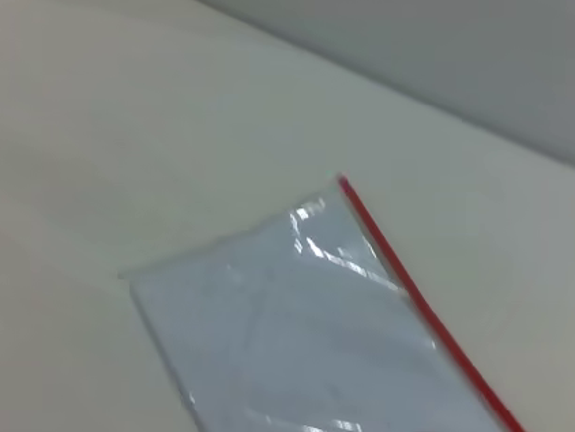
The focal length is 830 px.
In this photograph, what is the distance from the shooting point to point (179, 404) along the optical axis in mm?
658

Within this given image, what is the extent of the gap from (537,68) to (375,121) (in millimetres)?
173

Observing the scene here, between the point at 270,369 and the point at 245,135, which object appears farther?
the point at 245,135

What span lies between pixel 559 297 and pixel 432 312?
119 millimetres

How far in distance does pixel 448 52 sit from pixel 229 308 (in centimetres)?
37.7

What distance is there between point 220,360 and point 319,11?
1.503 ft

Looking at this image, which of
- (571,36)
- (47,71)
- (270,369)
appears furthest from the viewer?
(47,71)

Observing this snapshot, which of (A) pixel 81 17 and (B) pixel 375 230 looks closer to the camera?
(B) pixel 375 230

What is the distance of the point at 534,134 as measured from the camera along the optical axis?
0.893m

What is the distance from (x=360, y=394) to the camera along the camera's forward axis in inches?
26.28

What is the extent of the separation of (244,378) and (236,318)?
0.201 feet

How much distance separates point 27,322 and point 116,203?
0.500 feet

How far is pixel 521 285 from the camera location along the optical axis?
754mm

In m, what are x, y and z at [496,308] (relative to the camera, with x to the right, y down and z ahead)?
(0.186, 0.083, 0.734)

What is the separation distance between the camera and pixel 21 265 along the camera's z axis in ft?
2.462

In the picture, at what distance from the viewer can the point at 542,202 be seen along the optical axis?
0.829 metres

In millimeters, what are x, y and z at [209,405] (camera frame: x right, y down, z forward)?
(-63, 152, 656)

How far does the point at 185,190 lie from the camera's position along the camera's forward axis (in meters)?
0.822

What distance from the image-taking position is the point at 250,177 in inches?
32.98

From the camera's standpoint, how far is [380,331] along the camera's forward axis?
0.711 meters

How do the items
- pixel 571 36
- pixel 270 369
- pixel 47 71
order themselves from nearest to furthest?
pixel 270 369
pixel 571 36
pixel 47 71

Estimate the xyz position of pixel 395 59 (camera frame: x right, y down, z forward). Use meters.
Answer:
(0.121, -0.175, 0.940)

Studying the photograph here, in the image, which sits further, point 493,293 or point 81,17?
point 81,17
